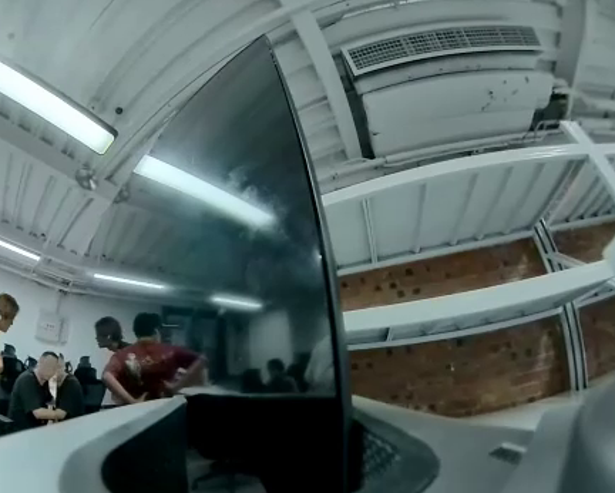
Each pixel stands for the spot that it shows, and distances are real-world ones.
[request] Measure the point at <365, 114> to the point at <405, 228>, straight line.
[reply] The distance is about 80.7 centimetres.
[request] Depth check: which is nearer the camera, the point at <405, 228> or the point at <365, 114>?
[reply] The point at <405, 228>, it seems.
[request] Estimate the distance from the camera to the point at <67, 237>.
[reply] It's roughly 188.2 centimetres from the lens.
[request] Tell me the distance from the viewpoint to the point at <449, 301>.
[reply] About 50.1 centimetres.
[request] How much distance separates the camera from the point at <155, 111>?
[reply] The depth is 117.1 centimetres.
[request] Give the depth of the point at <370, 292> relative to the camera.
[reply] Approximately 120.4 centimetres.
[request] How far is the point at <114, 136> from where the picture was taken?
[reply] It's roughly 89.2 centimetres from the lens.
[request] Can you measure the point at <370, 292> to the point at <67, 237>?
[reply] Somewhere around 374.4 centimetres.
